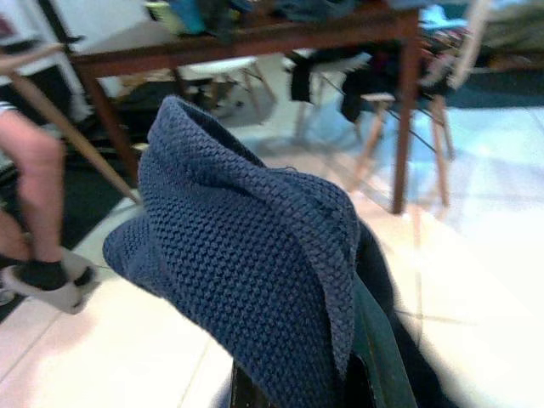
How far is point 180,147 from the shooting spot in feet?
0.239

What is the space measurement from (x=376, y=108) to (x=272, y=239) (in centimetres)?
122.9

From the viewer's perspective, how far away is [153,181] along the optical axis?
7.8 centimetres

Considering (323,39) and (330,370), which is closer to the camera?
(330,370)

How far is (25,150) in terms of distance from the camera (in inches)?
35.23

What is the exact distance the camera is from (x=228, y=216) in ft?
0.215

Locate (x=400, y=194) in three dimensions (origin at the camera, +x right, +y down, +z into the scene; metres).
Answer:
(0.428, -0.018, 1.147)

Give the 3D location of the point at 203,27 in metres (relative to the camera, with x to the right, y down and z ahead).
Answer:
(-0.181, -0.457, 0.916)

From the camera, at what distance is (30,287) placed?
1015 mm

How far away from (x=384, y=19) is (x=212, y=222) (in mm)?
955

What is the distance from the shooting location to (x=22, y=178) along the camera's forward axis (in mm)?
910

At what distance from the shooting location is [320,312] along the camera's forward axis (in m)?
0.061

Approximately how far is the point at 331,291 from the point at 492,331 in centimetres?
99.0

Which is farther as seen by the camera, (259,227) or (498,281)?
(498,281)

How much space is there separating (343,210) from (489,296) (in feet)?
3.411

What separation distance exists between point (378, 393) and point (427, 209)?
1.259 metres

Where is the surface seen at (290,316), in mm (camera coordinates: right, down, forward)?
(3, 20, 59)

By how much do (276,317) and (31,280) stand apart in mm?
1193

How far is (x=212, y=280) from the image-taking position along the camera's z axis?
0.060 meters

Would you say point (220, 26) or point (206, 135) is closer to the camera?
point (206, 135)

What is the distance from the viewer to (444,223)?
1.144 meters
